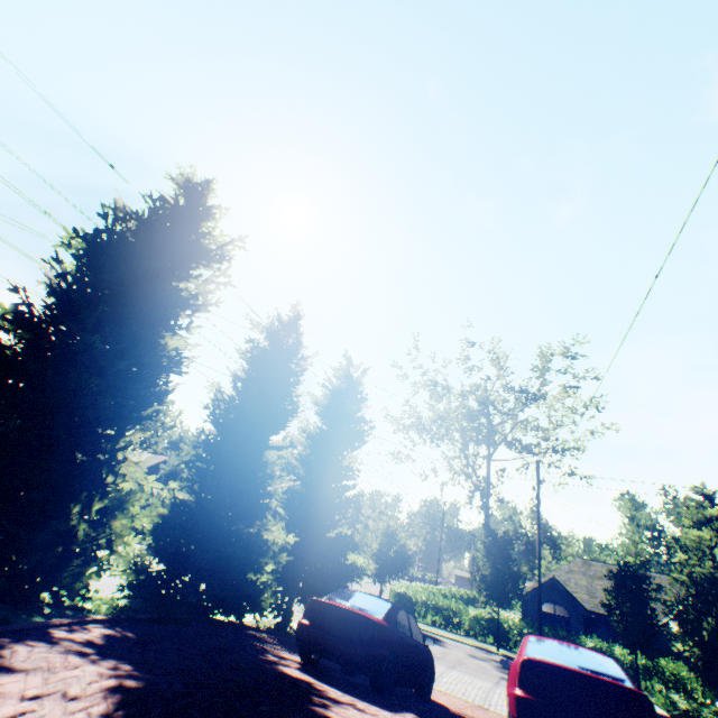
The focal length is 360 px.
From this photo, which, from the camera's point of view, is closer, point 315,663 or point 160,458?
point 315,663

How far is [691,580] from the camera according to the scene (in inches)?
517

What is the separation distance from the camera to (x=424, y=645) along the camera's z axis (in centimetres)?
892

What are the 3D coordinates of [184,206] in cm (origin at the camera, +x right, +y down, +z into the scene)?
(-507, -442, 1043)

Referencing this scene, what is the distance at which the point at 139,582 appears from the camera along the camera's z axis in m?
9.28

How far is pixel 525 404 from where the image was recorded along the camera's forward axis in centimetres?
2869

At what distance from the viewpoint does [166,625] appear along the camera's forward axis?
7.24 meters

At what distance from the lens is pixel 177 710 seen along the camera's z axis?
11.9 ft

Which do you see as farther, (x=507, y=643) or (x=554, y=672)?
(x=507, y=643)

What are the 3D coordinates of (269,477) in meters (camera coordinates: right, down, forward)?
(-2.68, 3.55, 10.77)

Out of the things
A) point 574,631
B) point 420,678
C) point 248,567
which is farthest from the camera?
point 574,631

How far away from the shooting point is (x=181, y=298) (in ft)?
28.6

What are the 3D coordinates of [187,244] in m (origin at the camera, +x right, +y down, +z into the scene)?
(-4.45, -2.99, 9.34)

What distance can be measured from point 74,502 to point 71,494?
0.24 metres

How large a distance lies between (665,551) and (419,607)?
78460 mm

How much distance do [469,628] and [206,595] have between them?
22.6m

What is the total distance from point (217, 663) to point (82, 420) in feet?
16.3

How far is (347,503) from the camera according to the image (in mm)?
15852

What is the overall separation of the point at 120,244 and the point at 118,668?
7.50 m

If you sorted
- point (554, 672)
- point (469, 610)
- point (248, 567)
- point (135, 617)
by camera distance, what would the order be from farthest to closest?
1. point (469, 610)
2. point (248, 567)
3. point (135, 617)
4. point (554, 672)

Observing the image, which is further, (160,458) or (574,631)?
(160,458)

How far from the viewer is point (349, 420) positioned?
17.8m

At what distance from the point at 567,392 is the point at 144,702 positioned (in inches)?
1190
